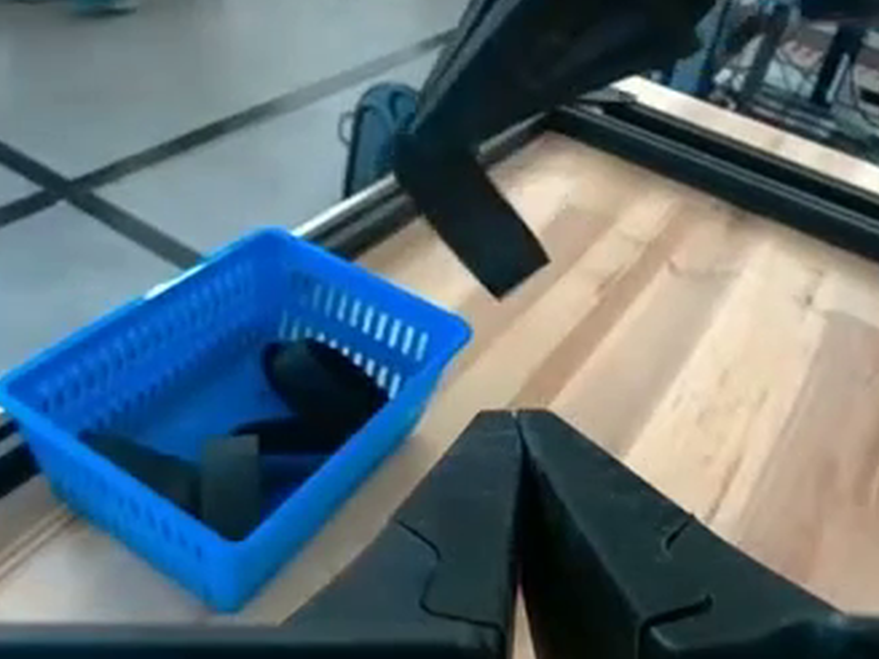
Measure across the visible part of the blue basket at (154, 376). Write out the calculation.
Real size ≈ 14.9 cm
Edges: (91, 521), (349, 264)
Size in the image = √((349 - 91)² + (521 - 264)²) = 364 px
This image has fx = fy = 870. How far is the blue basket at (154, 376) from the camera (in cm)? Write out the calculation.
Depth = focal length × real size / size in the image = 870 × 14.9 / 364 = 35.6 cm
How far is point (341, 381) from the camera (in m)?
0.362
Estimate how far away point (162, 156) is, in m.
2.319
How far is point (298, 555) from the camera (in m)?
0.326
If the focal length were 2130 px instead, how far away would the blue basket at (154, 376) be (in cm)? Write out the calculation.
Depth = focal length × real size / size in the image = 2130 × 14.9 / 364 = 87.2 cm
